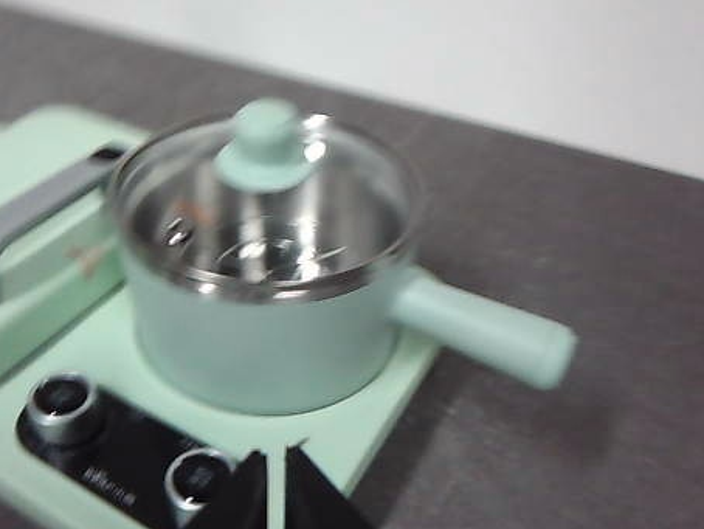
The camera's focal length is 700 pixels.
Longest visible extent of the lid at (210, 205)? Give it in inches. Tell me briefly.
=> The actual length of the lid at (210, 205) is close to 6.1 inches.
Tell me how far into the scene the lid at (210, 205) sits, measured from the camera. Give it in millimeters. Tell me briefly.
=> Along the camera's viewing axis, the lid at (210, 205) is 404 millimeters out.
